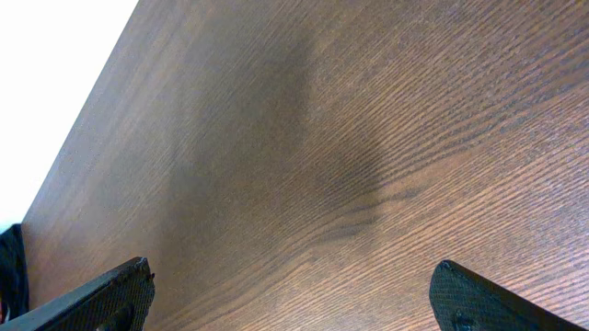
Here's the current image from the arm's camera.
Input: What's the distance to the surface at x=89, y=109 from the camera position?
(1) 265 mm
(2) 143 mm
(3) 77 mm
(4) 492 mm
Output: (4) 492 mm
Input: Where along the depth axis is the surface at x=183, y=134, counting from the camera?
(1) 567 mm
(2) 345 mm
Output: (2) 345 mm
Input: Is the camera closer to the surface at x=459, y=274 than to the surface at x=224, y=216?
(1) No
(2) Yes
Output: (2) Yes
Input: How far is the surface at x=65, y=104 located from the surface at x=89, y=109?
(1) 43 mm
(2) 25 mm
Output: (1) 43 mm
